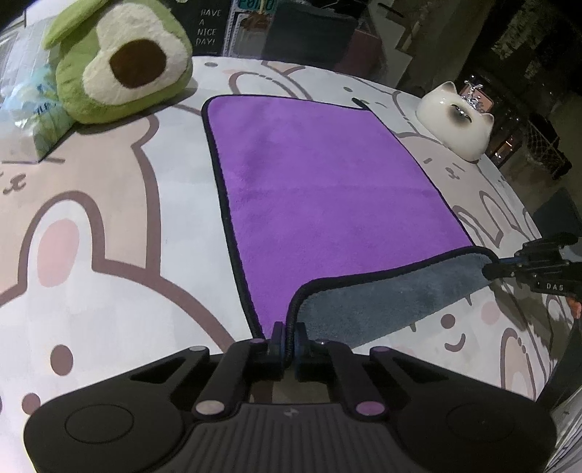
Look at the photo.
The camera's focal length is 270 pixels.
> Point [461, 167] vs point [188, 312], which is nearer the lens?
point [188, 312]
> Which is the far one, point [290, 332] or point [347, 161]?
point [347, 161]
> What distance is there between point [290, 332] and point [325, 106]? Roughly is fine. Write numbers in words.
thirty-four centimetres
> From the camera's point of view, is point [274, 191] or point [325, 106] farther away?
point [325, 106]
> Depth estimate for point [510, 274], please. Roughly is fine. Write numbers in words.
twenty-three centimetres
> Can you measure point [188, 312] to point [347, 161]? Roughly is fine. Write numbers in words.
twenty-three centimetres
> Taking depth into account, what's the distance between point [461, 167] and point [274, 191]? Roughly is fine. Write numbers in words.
forty centimetres
